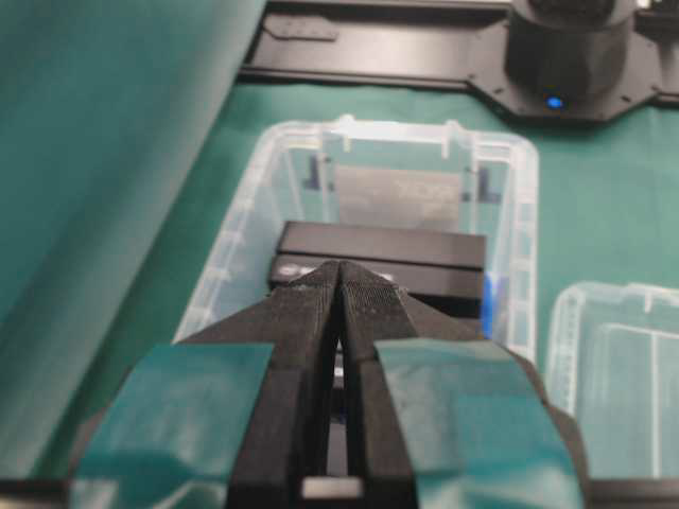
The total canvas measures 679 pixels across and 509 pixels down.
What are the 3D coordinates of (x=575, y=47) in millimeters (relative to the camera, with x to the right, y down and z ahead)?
(241, -197, 652)

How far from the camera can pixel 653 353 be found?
0.51 meters

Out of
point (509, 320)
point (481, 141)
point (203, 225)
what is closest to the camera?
point (509, 320)

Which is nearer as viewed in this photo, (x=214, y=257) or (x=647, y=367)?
(x=214, y=257)

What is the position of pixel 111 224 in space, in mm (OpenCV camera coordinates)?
(-182, -22, 570)

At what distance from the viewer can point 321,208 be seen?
51.9 cm

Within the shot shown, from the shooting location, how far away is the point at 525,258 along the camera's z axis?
38.6 centimetres

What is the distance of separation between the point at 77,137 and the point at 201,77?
0.22 metres

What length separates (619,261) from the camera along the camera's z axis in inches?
22.51

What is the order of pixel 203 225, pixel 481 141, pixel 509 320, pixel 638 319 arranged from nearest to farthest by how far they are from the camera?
pixel 509 320 → pixel 481 141 → pixel 638 319 → pixel 203 225

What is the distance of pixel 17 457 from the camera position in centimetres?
47.6

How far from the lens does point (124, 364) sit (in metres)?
0.55

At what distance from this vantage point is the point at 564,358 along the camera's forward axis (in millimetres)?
504

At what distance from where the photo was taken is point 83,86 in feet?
1.72

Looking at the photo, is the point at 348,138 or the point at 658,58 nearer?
the point at 348,138

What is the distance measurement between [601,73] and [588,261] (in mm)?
219

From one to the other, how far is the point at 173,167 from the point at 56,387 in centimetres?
24.7

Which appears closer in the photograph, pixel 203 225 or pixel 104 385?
pixel 104 385

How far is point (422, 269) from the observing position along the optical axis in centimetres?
44.0

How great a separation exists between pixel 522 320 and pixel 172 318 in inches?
12.42

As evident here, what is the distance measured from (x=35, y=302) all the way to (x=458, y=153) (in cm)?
32.0

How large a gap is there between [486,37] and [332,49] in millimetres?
181

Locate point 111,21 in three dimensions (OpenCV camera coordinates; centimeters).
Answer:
(-17.8, -18.9, 55.6)
